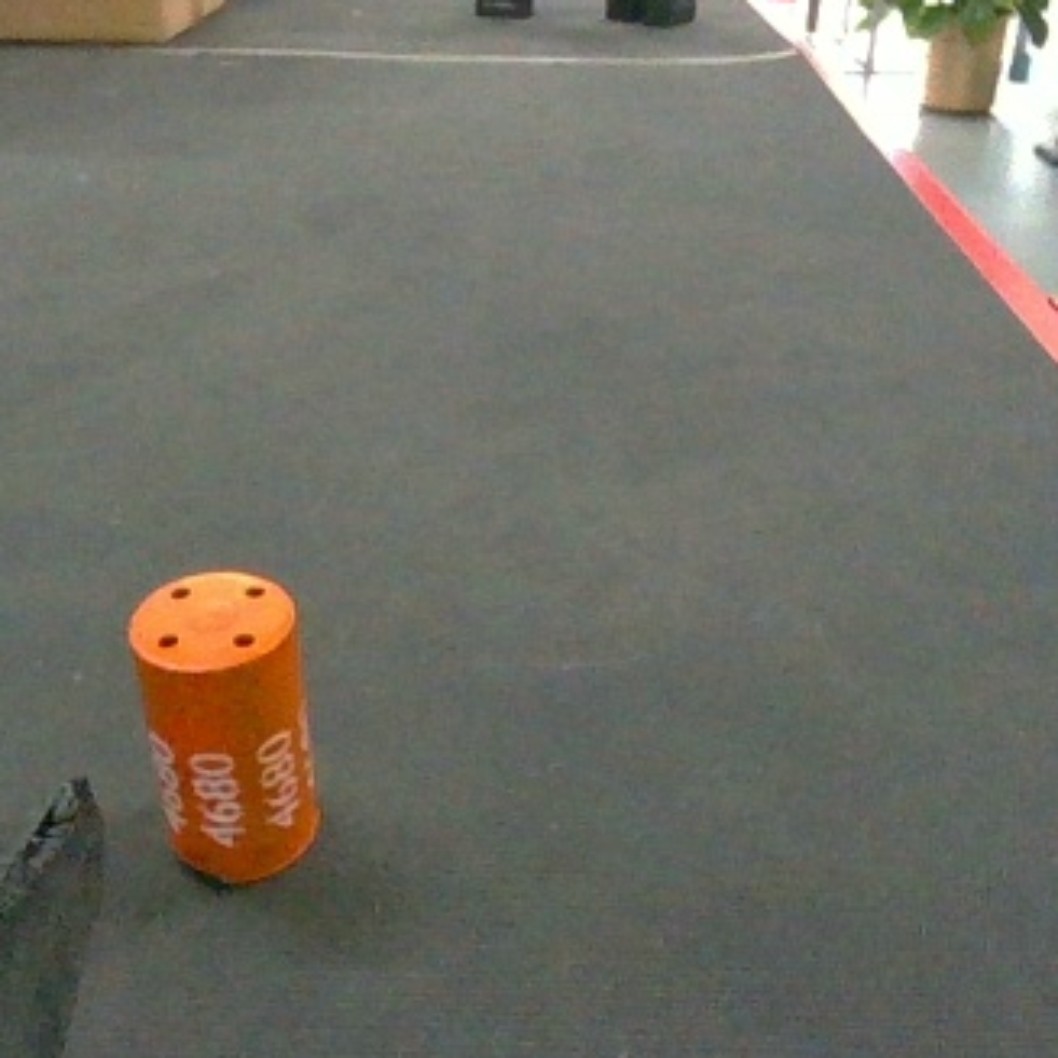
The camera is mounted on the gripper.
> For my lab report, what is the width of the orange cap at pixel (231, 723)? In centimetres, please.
That'd be about 4.2 cm.
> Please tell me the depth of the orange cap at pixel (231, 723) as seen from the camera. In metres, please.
It's roughly 0.341 m from the lens.
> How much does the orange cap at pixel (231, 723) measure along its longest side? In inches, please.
around 3.5 in
